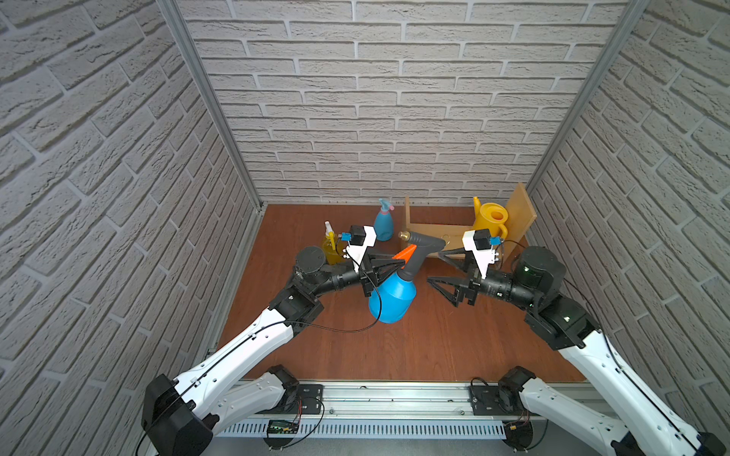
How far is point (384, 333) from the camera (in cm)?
87.4
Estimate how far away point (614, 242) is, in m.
0.78
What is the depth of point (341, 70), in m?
0.84
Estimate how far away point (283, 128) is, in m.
0.99
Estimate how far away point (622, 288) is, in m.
0.75
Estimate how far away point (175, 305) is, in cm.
76.1
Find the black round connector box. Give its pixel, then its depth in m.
(518, 433), 0.711 m
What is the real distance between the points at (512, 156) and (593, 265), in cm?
48.1
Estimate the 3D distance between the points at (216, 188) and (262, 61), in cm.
43.5
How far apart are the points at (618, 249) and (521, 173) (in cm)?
48.3
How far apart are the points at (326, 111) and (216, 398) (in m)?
0.85
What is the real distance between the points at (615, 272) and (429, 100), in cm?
75.1
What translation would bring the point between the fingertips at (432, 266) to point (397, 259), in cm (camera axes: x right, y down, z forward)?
-7.8, -1.6, -1.5
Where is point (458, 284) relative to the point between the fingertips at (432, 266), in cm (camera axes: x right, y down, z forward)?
3.0, 2.3, -8.4
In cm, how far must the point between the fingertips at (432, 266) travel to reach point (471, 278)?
9.5
